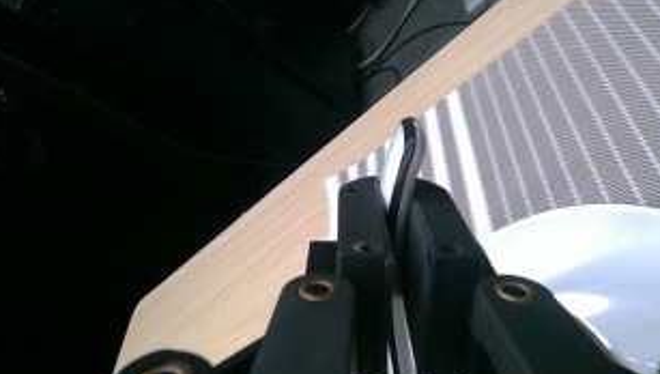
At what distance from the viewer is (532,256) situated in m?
0.23

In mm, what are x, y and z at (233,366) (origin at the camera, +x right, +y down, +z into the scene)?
(-13, 24, 63)

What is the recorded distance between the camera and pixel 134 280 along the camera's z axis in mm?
1410

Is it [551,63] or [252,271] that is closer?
[551,63]

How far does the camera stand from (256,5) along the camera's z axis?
151.0 cm

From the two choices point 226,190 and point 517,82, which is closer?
point 517,82

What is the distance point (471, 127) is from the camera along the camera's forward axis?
320 mm

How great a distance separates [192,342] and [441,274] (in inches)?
20.14

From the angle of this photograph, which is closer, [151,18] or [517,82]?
[517,82]

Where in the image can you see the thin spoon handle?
[411,142]

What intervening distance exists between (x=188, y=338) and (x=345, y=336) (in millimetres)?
529

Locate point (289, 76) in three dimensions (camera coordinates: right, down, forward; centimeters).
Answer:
(-13.4, -36.6, 154.3)

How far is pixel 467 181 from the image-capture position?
0.30m

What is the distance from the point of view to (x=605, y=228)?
0.662 ft

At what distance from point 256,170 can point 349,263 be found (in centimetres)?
155.4

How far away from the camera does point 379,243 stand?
0.08 m

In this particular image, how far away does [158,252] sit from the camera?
148.9cm

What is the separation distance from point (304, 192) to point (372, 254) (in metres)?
0.40
